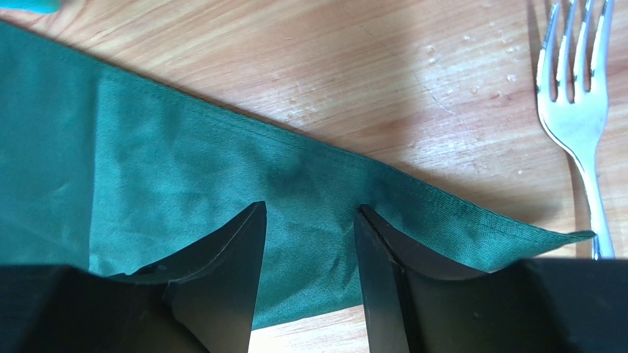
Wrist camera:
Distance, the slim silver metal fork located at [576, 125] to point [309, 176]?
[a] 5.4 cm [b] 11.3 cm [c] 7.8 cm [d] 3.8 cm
b
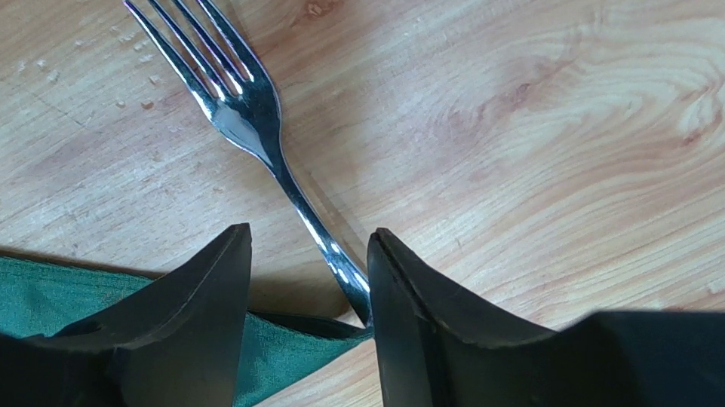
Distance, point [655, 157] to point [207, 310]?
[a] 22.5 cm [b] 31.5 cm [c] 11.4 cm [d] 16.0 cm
d
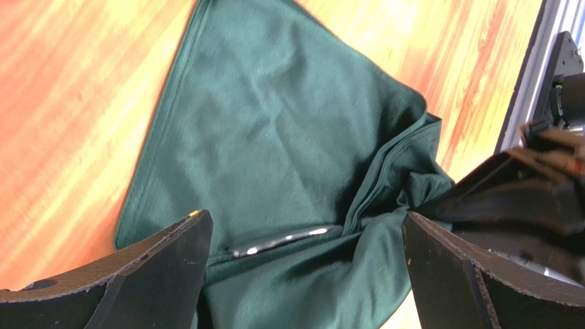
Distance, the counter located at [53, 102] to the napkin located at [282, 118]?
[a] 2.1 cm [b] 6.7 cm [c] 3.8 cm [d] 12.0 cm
d
